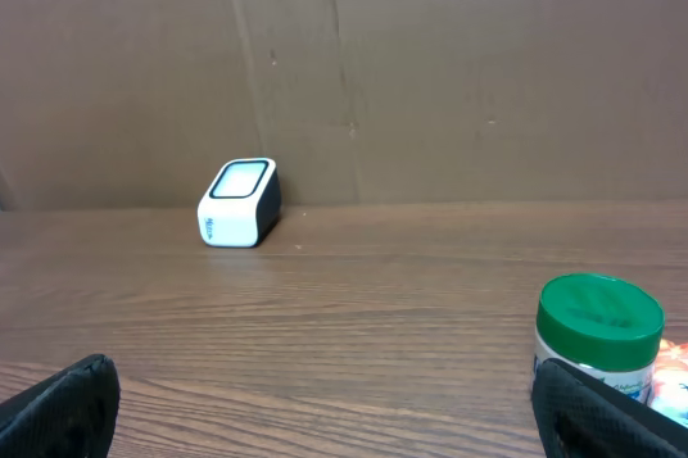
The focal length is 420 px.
If a robot mixed up left and right and fetched what it thought was the left one of the green-lidded jar and the scanner in this image, which would it bring, the green-lidded jar or the scanner? Answer: the green-lidded jar
Is a small rightward camera yaw a good way to centre the scanner? Answer: no
If the green-lidded jar were shoved to the left across the picture, would it head toward the edge or the middle? Answer: the middle
A gripper starting at the camera moves straight at a fixed speed. Which of the green-lidded jar or the scanner takes less time to reach? Answer: the green-lidded jar
If the two objects were actually the same size, which would look bigger in the image, the green-lidded jar or the scanner? Answer: the green-lidded jar
